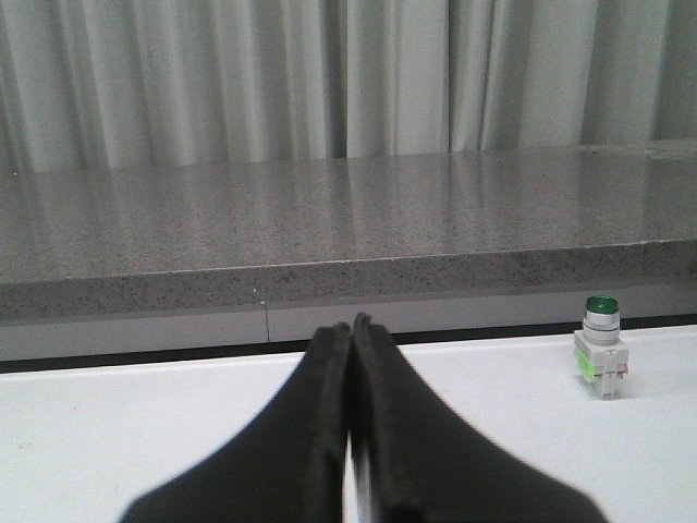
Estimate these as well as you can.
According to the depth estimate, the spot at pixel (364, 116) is 109.9 cm from the camera.
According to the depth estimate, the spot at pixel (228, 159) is 114.3 cm from the camera.
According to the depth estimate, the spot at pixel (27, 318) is 51.7 cm from the camera.
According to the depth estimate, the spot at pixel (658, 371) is 48.1 cm from the camera.
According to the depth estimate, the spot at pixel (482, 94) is 109.3 cm from the camera.
